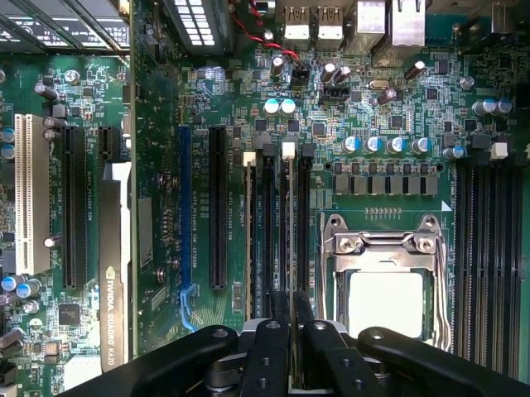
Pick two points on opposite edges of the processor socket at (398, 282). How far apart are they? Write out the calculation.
Physical span ≈ 6.6 cm
Edge pixels: (334, 282), (445, 282)
Apparent span = 445 − 334 = 111 px
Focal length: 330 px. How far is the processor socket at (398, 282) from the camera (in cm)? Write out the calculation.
Distance from the camera = focal length × physical span ÷ apparent span = 330 × 6.6 ÷ 111 = 19.6 cm
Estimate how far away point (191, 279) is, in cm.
18.9
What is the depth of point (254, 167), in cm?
17.5
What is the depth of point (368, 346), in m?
0.099
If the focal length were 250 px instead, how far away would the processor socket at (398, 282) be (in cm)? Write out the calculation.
Distance from the camera = focal length × physical span ÷ apparent span = 250 × 6.6 ÷ 111 = 14.9 cm
